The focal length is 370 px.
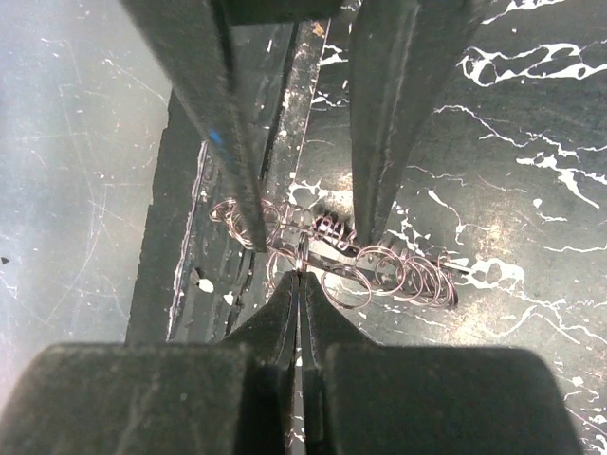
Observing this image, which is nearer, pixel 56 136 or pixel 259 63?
pixel 259 63

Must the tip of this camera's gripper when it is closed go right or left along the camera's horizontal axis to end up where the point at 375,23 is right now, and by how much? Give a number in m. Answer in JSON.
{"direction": "right", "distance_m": 0.018}

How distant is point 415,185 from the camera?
0.307 m

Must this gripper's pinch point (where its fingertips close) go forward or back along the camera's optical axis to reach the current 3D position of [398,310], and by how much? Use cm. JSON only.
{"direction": "forward", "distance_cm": 16.7}

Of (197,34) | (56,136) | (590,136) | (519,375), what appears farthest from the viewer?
(56,136)

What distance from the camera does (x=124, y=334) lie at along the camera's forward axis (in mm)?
415

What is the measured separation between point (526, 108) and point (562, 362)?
19.4 cm

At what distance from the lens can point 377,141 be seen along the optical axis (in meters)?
0.099

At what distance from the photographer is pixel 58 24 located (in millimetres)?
431

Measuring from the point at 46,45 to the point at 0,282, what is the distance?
0.306 metres

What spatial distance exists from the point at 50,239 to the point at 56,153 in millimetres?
104

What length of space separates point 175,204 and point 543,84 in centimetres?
34.0

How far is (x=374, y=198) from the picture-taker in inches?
4.42

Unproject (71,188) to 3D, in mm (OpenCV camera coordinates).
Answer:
(-273, -51, 434)

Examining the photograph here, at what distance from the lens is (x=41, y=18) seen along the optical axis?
0.440m

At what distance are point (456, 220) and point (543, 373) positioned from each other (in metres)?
0.286

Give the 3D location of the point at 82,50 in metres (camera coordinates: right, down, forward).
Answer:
(-0.254, -0.207, 0.420)

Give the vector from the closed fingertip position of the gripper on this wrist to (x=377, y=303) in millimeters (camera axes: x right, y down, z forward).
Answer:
(65, 43, 172)

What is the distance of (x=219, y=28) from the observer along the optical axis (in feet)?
0.242

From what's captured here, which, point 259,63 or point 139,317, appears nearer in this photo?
point 259,63

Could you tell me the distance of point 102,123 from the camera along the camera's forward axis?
41.4 centimetres

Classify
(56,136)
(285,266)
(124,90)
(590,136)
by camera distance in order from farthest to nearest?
(56,136) → (124,90) → (285,266) → (590,136)

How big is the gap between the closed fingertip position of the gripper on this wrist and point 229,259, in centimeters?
23.5

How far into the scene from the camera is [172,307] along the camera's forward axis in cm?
39.2

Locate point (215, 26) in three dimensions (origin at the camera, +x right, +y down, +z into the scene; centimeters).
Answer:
(-1.7, -4.0, 7.2)

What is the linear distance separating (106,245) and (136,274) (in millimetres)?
52

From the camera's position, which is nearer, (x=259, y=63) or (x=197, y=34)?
(x=197, y=34)
